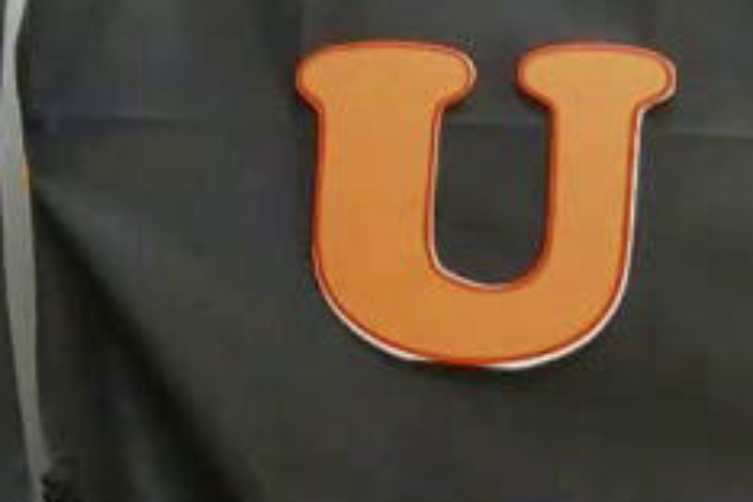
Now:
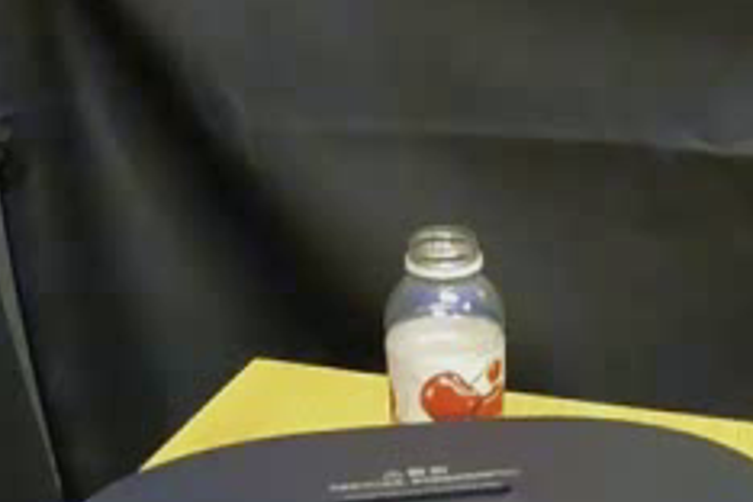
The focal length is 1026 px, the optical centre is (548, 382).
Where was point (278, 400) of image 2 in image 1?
out of view
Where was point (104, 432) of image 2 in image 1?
out of view
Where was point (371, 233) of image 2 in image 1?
out of view
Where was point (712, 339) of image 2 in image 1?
out of view
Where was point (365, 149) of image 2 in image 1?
out of view
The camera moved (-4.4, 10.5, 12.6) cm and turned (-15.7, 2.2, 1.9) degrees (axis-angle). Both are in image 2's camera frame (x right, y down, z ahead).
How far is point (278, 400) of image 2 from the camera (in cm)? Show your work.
In image 1: out of view, so can't triangulate
Depth by eye: about 70.5 cm
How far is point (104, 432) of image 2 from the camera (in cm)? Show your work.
In image 1: out of view, so can't triangulate
Depth by eye: about 92.4 cm
